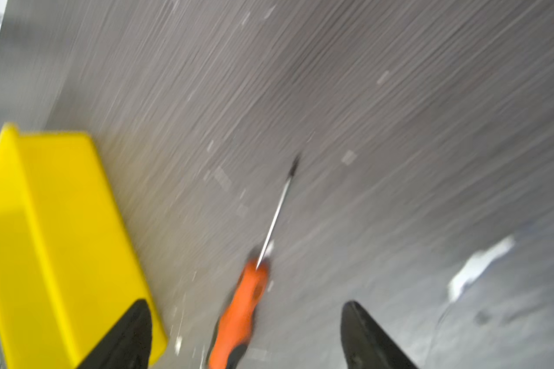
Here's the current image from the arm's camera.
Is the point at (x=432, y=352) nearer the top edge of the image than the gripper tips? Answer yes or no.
No.

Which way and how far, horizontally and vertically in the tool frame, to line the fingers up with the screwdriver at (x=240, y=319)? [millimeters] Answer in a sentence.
The gripper should go 6 mm to the left and 104 mm down.

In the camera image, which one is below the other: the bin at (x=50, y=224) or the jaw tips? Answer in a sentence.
The jaw tips appear below the bin at (x=50, y=224) in the camera image.

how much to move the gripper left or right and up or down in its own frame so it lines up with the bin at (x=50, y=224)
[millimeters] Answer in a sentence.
It's 165 mm to the left and 77 mm down in the gripper's frame.

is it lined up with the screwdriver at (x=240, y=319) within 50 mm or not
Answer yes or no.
no

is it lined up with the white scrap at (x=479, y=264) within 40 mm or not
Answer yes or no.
no

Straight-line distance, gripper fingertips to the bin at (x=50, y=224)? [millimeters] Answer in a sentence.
The distance separating the bin at (x=50, y=224) from the fingertips is 222 mm.

